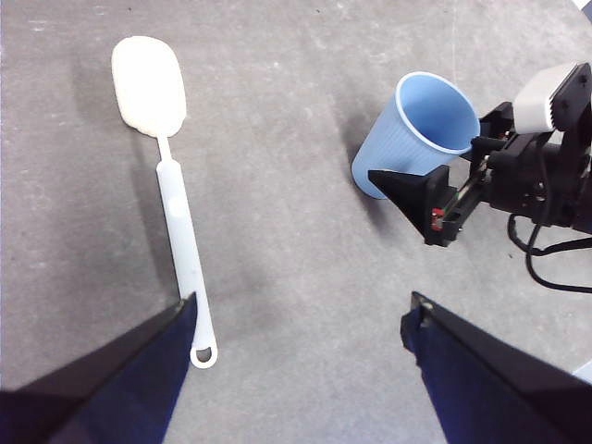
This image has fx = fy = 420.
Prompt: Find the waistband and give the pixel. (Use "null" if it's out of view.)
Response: null

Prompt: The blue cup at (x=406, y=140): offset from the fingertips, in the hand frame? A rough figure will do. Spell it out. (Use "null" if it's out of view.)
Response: Nine centimetres to the right, one centimetre up and twenty-four centimetres forward

